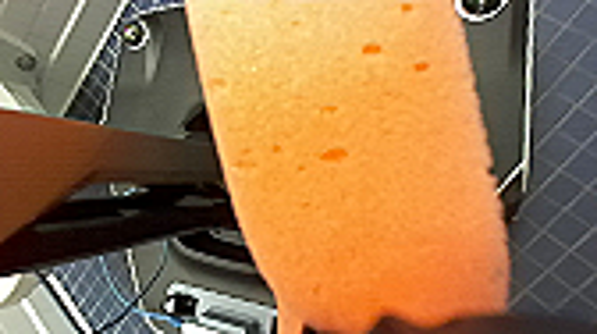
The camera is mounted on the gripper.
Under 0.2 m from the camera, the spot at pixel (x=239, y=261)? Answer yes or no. no
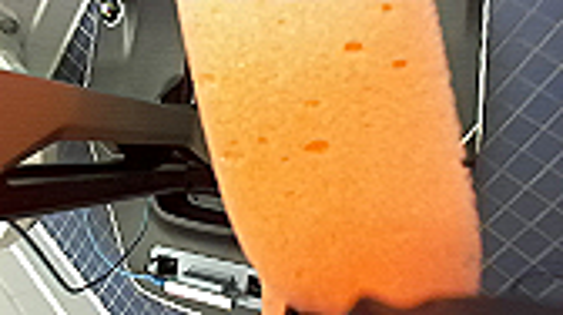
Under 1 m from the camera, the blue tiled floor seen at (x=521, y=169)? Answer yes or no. yes
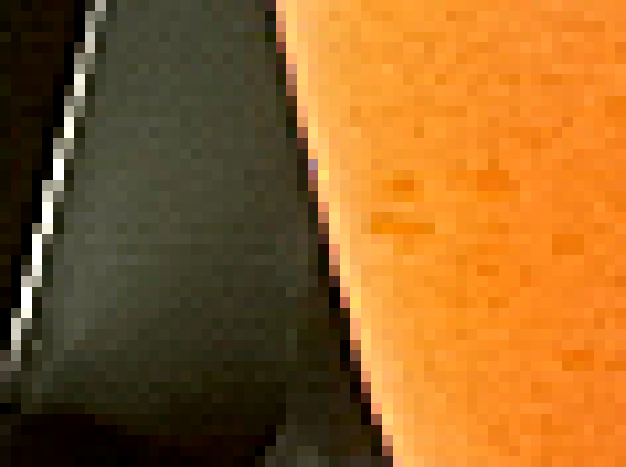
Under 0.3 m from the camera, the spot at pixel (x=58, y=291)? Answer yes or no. no
